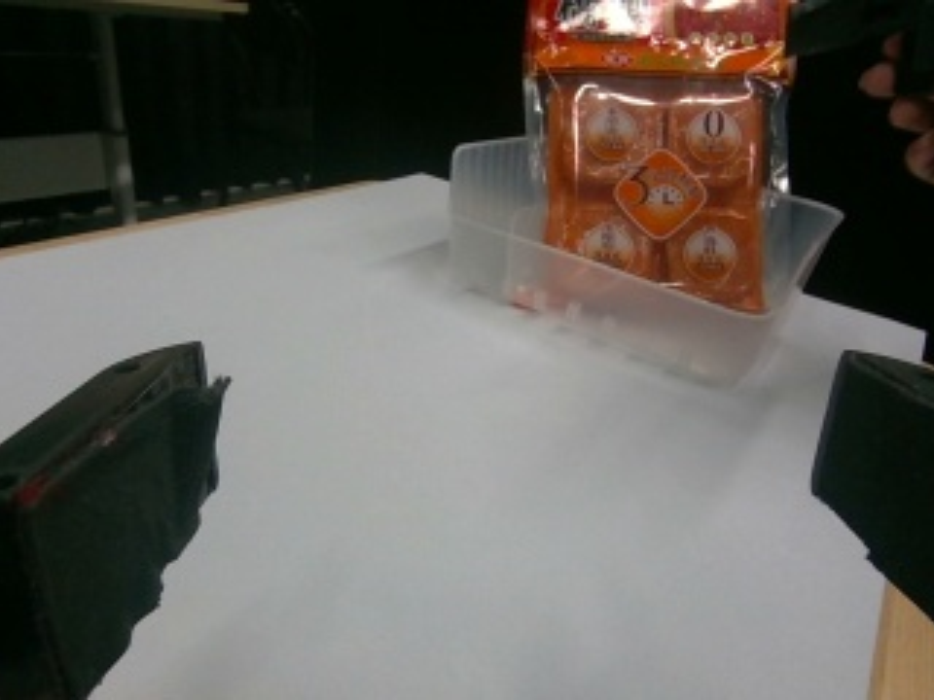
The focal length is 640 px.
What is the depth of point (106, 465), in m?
0.07
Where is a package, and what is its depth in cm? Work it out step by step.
Position in the image: (655, 74)
Edge pixels: (535, 157), (783, 157)
Apparent size = 783 - 535 = 248 px
Real size ≈ 16.2 cm
Depth = focal length · real size / apparent size = 640 · 16.2 / 248 = 41.8 cm
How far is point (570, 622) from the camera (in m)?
0.22
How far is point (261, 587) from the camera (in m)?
0.21
